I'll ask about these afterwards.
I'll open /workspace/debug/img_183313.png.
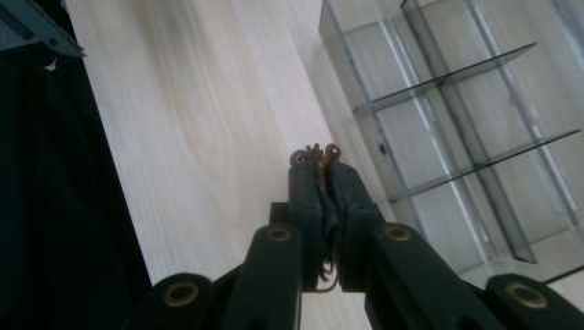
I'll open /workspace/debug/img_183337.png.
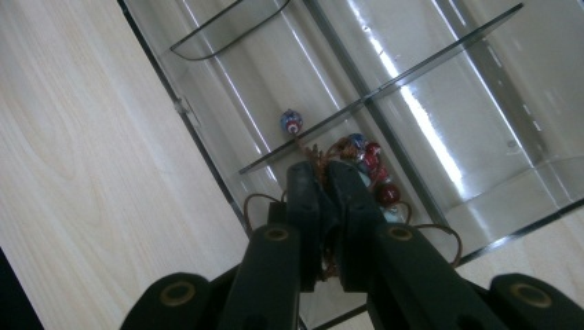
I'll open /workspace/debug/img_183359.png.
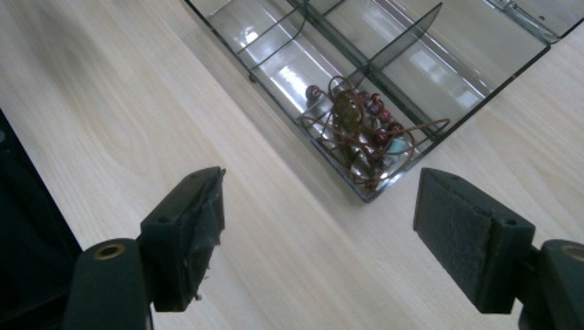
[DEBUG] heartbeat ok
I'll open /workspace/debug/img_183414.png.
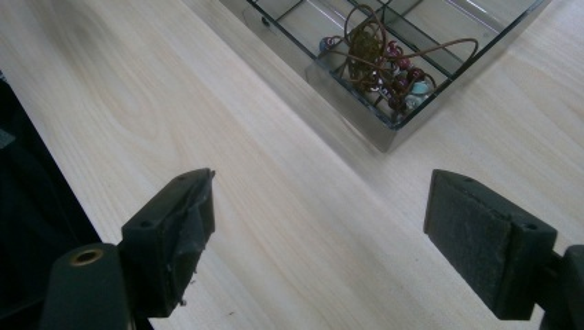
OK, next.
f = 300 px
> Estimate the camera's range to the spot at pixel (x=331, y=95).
The camera is 16 cm from the spot at pixel (x=331, y=95).
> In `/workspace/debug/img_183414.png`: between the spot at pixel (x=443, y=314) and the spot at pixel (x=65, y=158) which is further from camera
The spot at pixel (x=65, y=158), I'd say.
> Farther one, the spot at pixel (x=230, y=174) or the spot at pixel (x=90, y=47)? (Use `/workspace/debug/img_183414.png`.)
The spot at pixel (x=90, y=47) is the farther one.
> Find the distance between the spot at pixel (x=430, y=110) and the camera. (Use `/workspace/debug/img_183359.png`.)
Looks like 19 cm.
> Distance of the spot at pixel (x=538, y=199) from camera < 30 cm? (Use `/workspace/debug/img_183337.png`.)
yes
